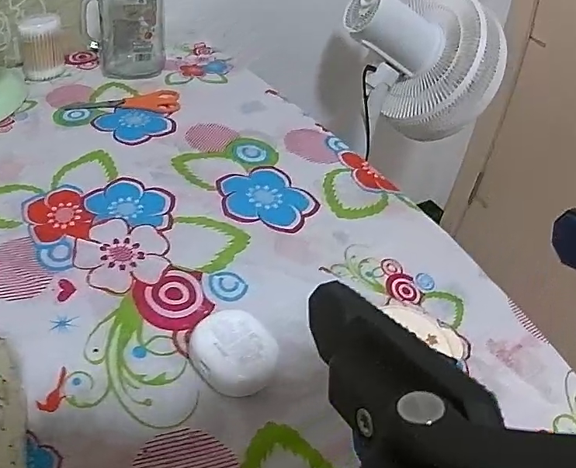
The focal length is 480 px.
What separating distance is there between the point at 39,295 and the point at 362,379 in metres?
0.27

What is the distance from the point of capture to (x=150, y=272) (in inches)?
12.46

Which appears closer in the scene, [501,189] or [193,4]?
[193,4]

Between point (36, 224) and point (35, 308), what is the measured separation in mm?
86

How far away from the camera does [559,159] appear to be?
1105mm

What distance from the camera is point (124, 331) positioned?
0.911 ft

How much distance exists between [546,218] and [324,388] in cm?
117.2

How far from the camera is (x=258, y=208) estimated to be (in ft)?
1.26

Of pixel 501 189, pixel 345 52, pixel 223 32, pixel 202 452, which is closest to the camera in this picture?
pixel 202 452

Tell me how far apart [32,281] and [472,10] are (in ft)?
2.50

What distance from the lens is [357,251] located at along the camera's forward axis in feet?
1.20

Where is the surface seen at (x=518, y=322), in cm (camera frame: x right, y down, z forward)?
(18.4, 6.4, 33.9)

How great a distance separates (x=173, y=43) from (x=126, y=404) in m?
0.55

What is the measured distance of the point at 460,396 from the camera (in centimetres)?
6.8

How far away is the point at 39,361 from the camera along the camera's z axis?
248 mm

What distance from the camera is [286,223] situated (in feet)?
1.23

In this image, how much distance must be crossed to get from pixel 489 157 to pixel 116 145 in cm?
116.5

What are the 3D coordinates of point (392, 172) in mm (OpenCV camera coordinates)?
(288, -164, 1273)

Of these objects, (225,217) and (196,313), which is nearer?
(196,313)

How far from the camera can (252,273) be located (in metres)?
0.33

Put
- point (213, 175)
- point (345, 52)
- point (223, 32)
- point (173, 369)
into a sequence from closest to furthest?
1. point (173, 369)
2. point (213, 175)
3. point (223, 32)
4. point (345, 52)

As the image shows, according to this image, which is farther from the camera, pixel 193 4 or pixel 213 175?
pixel 193 4

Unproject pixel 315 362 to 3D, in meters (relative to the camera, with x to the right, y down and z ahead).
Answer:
(0.019, 0.078, 0.287)
